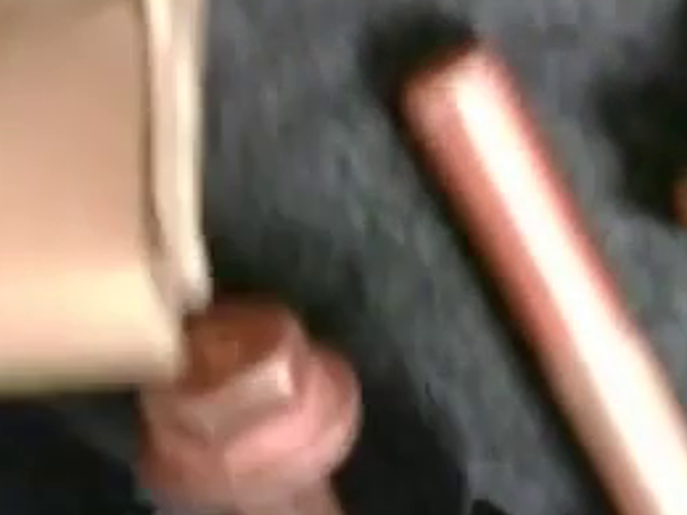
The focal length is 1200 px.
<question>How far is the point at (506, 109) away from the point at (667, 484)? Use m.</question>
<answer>roughly 0.040 m</answer>
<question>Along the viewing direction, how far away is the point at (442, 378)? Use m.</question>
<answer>roughly 0.119 m</answer>
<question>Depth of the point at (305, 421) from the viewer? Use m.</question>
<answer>roughly 0.101 m</answer>
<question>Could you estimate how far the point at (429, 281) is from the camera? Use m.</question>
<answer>roughly 0.114 m</answer>
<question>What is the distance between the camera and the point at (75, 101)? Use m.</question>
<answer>roughly 0.091 m</answer>
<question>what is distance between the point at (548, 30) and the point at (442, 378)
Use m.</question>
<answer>roughly 0.035 m</answer>
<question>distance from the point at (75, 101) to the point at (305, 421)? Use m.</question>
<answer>roughly 0.032 m</answer>
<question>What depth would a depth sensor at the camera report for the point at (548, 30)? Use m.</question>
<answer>roughly 0.104 m</answer>
